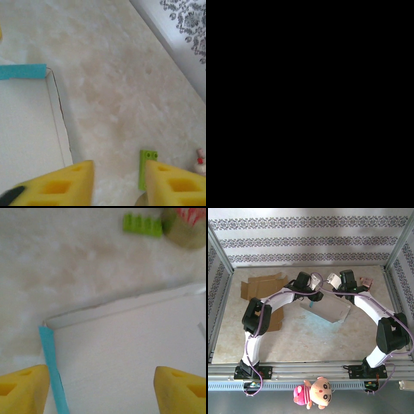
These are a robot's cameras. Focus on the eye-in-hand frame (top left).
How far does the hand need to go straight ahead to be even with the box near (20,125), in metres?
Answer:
0.113 m ahead.
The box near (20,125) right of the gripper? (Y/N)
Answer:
N
